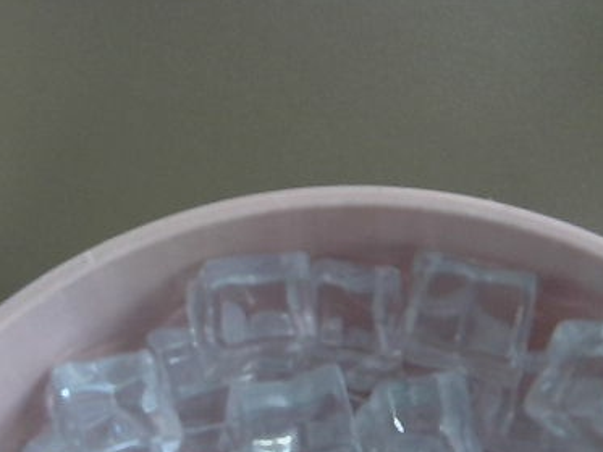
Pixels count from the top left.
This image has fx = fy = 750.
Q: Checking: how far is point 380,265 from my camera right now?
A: 15.3 centimeters.
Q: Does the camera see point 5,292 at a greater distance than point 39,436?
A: Yes.
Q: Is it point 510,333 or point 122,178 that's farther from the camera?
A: Point 122,178.
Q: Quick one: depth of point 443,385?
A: 15.4 centimeters.
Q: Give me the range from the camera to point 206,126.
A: 23.4 centimeters.
